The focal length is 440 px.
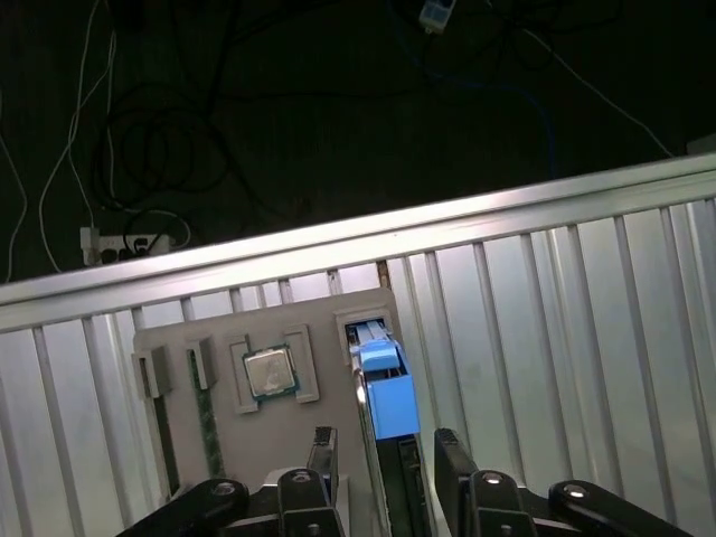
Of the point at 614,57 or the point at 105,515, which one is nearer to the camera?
the point at 105,515

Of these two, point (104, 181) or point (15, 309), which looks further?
point (104, 181)

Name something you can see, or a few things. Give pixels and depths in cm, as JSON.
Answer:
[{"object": "disk", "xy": [388, 394], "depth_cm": 19.7}, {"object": "white power strip", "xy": [123, 241], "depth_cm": 114.3}, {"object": "dark floor", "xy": [336, 101], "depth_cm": 118.4}, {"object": "grey holder", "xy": [324, 324], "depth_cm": 34.6}]

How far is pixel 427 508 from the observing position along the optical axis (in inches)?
8.18

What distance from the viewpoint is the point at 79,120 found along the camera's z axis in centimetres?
117.4

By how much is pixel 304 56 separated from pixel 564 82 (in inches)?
28.08

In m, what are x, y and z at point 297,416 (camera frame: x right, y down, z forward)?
(-0.048, 0.111, 0.345)

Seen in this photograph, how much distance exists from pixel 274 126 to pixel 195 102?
8.73 inches

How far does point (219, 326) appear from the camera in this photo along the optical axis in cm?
34.4

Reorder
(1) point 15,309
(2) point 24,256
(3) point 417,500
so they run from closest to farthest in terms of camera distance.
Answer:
(3) point 417,500 → (1) point 15,309 → (2) point 24,256

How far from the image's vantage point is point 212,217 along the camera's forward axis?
1.177 m

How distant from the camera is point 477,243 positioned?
0.360 meters

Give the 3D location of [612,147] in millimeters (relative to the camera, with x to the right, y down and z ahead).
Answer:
(706, -353, 1216)

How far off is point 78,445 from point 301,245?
0.239 metres

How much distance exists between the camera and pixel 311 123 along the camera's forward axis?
118.2 cm

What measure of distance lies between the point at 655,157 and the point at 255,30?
114.8 cm

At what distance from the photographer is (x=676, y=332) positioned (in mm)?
364

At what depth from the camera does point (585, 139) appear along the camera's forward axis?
121.3 cm
